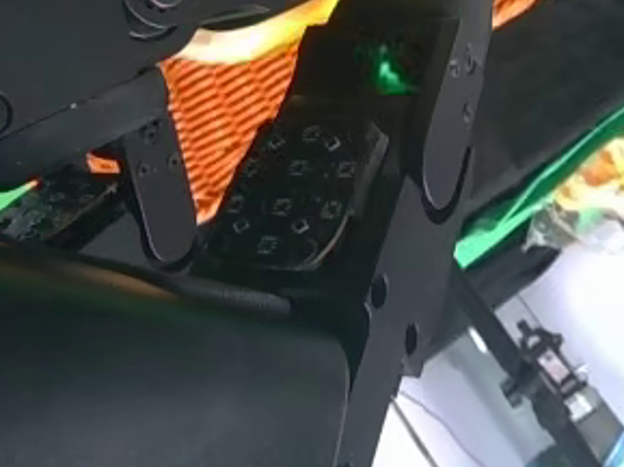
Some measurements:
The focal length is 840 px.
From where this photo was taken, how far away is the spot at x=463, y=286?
It's roughly 32.9 inches from the lens.

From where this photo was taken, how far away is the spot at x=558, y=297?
It's roughly 75.8 inches from the lens.

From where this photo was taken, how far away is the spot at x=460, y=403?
It's roughly 69.0 inches from the lens.

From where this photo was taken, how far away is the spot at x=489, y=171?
It's roughly 34.9 inches from the lens.

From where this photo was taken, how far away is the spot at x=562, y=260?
It's roughly 76.6 inches from the lens.

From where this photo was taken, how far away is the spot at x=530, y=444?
It's roughly 64.3 inches from the lens.

